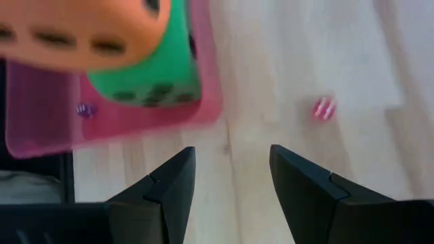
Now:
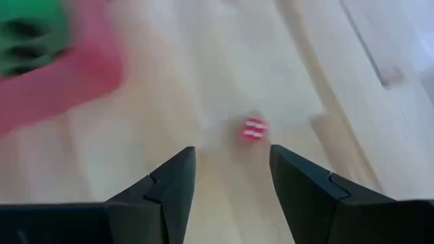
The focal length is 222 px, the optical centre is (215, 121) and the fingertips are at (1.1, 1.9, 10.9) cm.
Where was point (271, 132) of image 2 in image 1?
[341, 114]
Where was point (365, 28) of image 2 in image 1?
out of view
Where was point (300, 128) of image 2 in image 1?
[371, 115]
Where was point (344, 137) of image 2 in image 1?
[419, 130]
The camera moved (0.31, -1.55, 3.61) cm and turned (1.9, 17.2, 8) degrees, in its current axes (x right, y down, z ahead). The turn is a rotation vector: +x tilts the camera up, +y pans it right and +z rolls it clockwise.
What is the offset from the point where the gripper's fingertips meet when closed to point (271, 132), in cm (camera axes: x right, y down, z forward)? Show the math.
Same point in image 1: (341, 114)
Lens distortion: small
Corrected for the turn = (341, 114) rotated by (-1.9, -17.2, -8) degrees = (262, 111)
Shift in y = 111 − 132 = -21 px
Pixels from centre = 111 − 121 = -10 px
Depth = (focal length × move down − pixels from centre × move ahead) / shift = (222 × (-1.55) − (-10) × 3.61) / (-21) = (-344.1 − (-36.1)) / (-21) = -308 / (-21) = 14.7 cm
Right of the camera = (x − centre x) × depth / focal length = (271 − 215) × 14.7 / 222 = 3.7 cm
Down from the camera = (y − centre y) × depth / focal length = (132 − 121) × 14.7 / 222 = 0.7 cm
From the fingertips = (right, down, depth) − fingertips = (3.7, 0.7, 14.7) − (1.1, 1.9, 10.9) = (2.6, -1.2, 3.8) cm
Between the fingers? no
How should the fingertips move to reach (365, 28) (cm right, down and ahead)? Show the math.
Same point in image 1: out of view, so can't triangulate
Depth by eye ≈ 16.0 cm
Right of the camera ≈ 11.0 cm
Down from the camera ≈ -6.8 cm
From the fingertips = (right, down, depth) − fingertips = (11.0, -6.8, 16.0) − (1.1, 1.9, 10.9) = (9.9, -8.7, 5.1) cm
Between the fingers? no
